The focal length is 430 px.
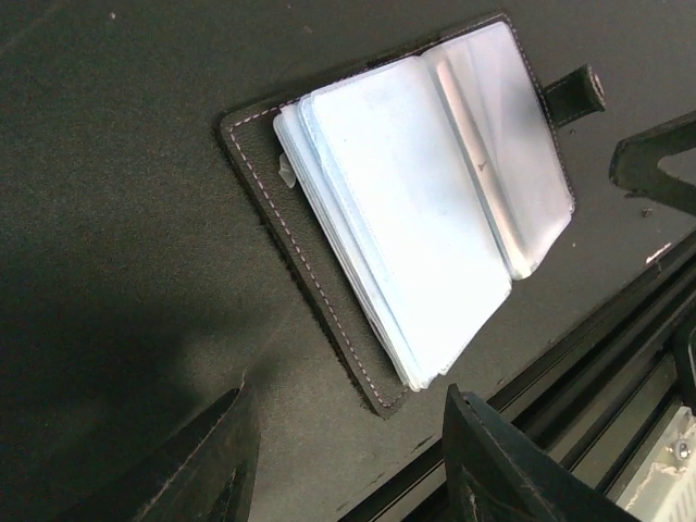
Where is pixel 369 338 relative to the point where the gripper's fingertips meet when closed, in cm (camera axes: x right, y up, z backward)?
(0.6, 1.0, -3.9)

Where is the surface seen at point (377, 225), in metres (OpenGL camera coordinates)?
(0.009, 0.012, -0.126)

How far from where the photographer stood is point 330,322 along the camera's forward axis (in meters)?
0.127

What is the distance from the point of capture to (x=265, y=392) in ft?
0.382

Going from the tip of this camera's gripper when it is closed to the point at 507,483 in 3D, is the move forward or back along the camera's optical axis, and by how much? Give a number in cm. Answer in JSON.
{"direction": "back", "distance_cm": 3.7}

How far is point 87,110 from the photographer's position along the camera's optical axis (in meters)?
0.096

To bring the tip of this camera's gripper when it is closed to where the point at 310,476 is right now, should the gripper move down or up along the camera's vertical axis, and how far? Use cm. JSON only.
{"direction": "down", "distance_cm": 2.8}

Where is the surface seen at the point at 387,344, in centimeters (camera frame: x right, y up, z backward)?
(1.2, -2.4, -13.2)

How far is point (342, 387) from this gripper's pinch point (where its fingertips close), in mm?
35

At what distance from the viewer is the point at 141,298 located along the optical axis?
100 mm

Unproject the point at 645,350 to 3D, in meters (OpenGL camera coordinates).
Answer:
(0.180, -0.052, -0.257)

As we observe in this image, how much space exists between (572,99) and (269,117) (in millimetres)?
135

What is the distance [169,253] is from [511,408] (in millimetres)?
169

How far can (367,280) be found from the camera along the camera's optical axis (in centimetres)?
12.6

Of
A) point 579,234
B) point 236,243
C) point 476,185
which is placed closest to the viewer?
point 236,243

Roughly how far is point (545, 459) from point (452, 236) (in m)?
0.092

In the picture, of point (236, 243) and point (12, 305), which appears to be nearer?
point (12, 305)

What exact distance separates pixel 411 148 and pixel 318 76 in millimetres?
37

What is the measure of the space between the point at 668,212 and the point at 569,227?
138 millimetres

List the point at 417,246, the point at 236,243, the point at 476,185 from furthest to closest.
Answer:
the point at 476,185
the point at 417,246
the point at 236,243

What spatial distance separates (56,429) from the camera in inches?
3.50

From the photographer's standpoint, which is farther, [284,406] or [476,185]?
[476,185]

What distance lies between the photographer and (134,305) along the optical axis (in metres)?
0.099

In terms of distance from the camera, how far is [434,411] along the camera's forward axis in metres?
0.152

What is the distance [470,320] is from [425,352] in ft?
0.077

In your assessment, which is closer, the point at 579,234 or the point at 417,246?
the point at 417,246

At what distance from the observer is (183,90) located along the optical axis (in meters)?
0.108
